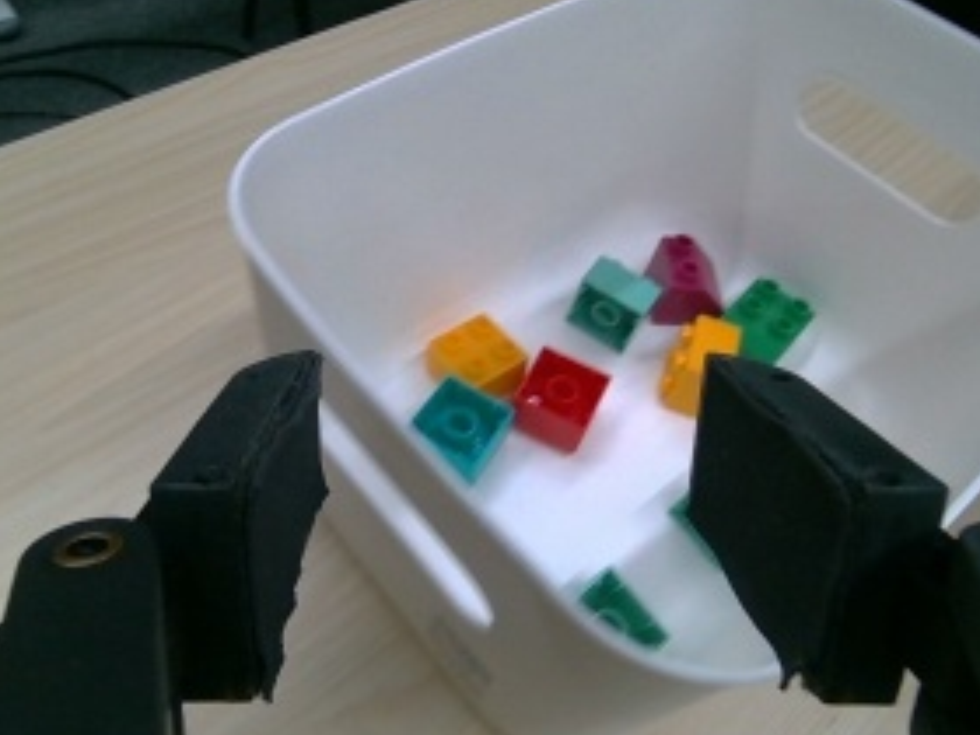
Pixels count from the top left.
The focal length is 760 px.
[request] Seen from the camera, in which direction would pushing the orange brick at pixel x=481, y=355 sideways never bring it nearer to the green brick at pixel x=768, y=316: right or left?
[1] right [2] left
[reply] [2] left
[request] Where should a robot be, left or right of the green brick at pixel x=768, y=316, to pull it away from the side edge of the picture it's nearest?
[1] left [2] right
[reply] [1] left
